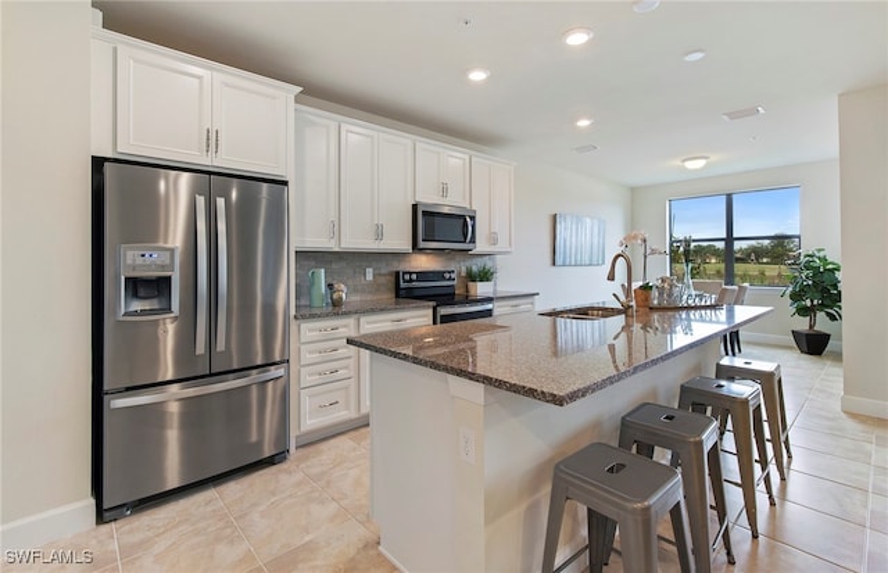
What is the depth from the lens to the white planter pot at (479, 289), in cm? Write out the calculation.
Edge pixels: (467, 289), (495, 289)
Actual span across the view ≈ 30.5 cm
Span in the image = 495 − 467 = 28 px
Focal length ≈ 420 px
Depth = focal length × actual span ÷ span in the image = 420 × 30.5 ÷ 28 = 457.5 cm
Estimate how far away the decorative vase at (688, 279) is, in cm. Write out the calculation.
Edge pixels: (689, 263), (687, 302)
Actual span across the view ≈ 28.4 cm
Span in the image = √((689 − 687)² + (302 − 263)²) = 39 px
Depth = focal length × actual span ÷ span in the image = 420 × 28.4 ÷ 39 = 305.8 cm
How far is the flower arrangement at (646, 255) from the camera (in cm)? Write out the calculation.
Edge pixels: (634, 231), (652, 282)
Actual span across the view ≈ 35.3 cm
Span in the image = √((652 − 634)² + (282 − 231)²) = 54 px
Depth = focal length × actual span ÷ span in the image = 420 × 35.3 ÷ 54 = 274.6 cm
